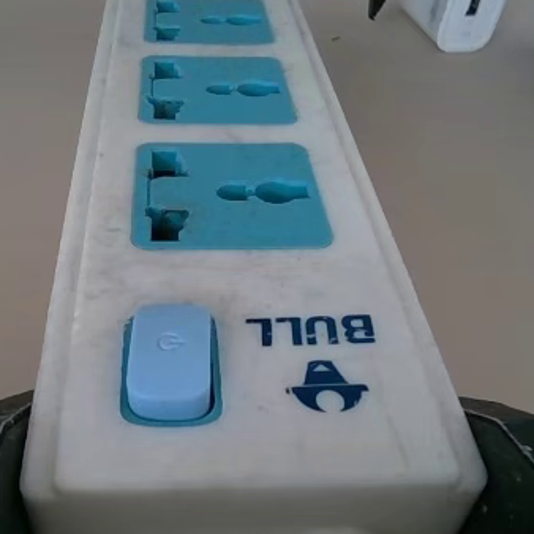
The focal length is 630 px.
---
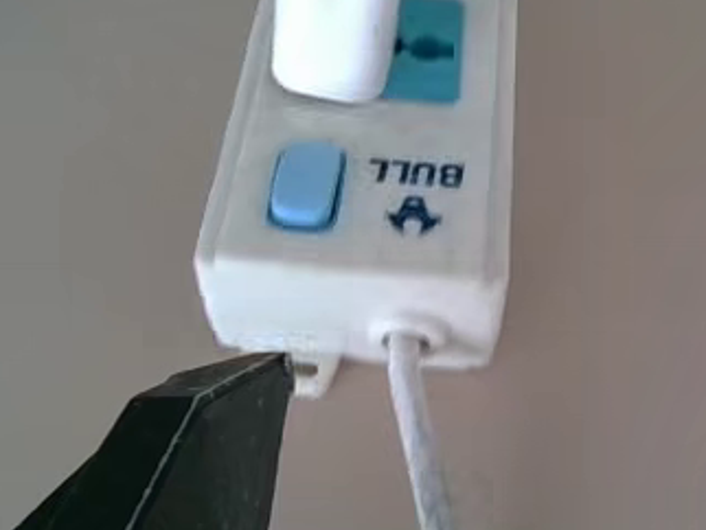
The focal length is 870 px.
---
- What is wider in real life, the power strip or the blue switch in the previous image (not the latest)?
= power strip
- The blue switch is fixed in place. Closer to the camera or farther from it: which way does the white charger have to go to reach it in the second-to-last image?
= closer
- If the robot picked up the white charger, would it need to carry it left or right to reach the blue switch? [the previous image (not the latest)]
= left
